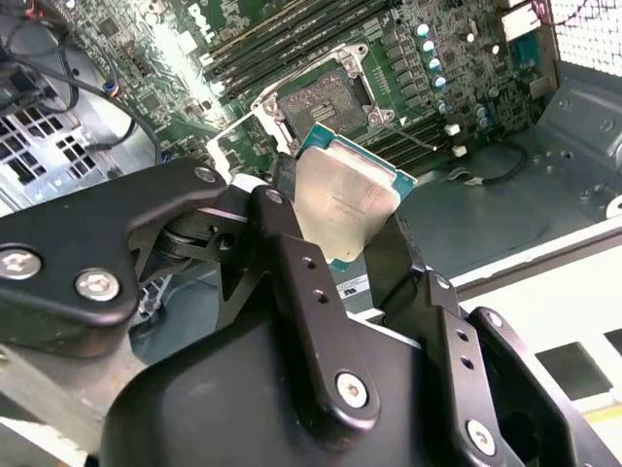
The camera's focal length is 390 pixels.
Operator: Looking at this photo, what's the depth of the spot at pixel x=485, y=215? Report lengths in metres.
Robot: About 0.26 m.
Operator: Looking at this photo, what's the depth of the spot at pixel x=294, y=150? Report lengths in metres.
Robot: About 0.33 m.
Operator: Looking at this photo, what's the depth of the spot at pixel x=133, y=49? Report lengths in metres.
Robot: About 0.29 m.
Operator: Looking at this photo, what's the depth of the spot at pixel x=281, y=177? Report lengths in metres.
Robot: About 0.13 m.
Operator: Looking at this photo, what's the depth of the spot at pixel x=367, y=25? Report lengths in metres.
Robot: About 0.28 m.
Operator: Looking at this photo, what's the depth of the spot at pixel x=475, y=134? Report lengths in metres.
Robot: About 0.32 m.
